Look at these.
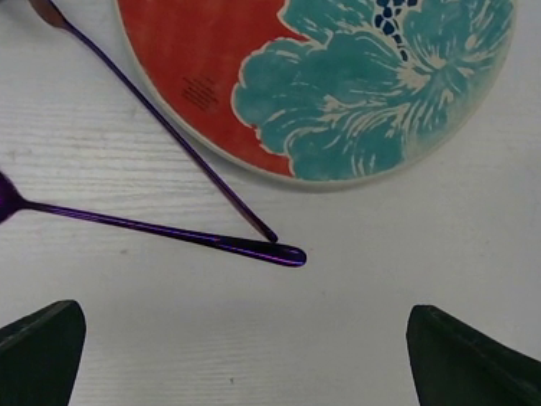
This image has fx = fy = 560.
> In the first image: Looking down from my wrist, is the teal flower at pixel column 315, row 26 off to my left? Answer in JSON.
{"estimate": false}
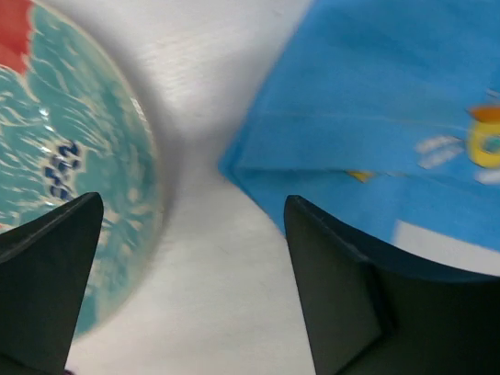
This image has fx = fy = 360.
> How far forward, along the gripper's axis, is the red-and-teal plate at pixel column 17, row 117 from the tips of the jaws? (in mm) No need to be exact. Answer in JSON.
{"estimate_mm": 62}
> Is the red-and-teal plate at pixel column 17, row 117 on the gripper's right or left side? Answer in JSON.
{"estimate": "left"}
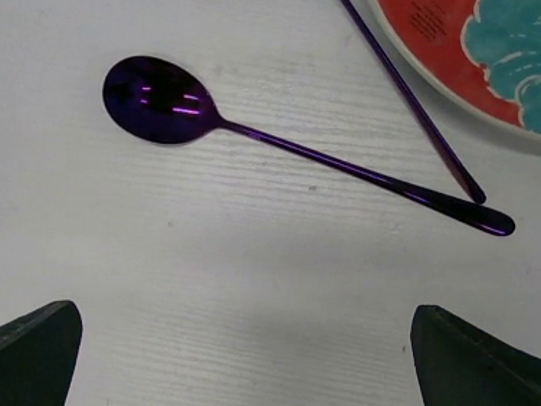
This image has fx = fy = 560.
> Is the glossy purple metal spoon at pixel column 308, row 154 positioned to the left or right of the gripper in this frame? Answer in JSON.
{"estimate": "right"}
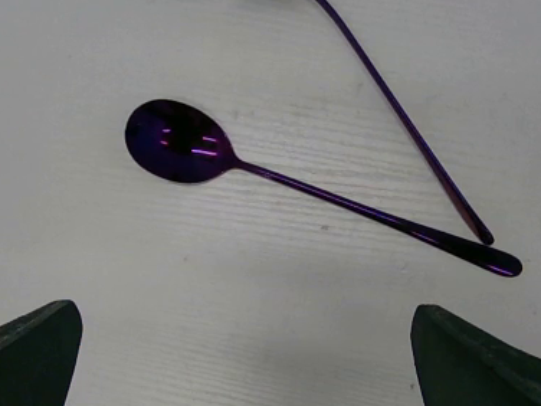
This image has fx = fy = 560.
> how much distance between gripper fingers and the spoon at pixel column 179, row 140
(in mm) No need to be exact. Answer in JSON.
{"estimate_mm": 148}
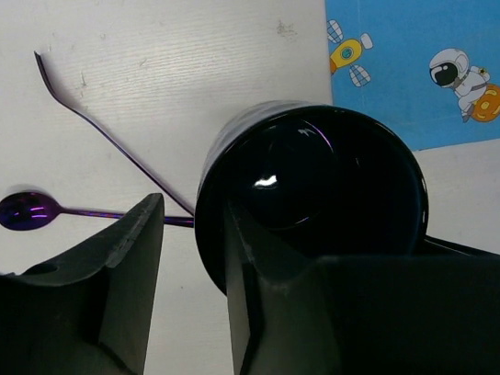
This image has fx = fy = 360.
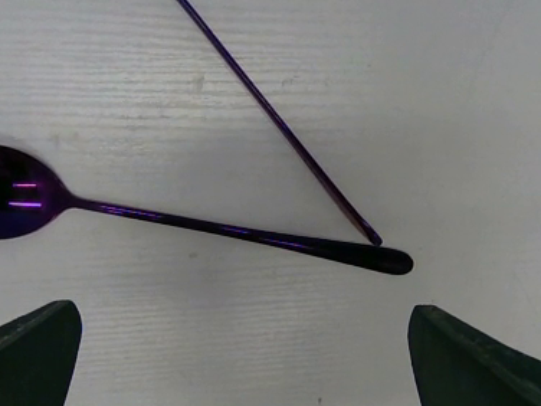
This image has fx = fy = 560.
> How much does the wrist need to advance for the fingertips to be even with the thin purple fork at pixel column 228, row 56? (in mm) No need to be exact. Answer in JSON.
{"estimate_mm": 126}
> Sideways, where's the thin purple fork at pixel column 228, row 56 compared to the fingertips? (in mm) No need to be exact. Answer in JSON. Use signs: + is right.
{"right_mm": -10}
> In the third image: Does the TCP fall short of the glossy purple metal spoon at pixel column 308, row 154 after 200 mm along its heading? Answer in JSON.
{"estimate": false}
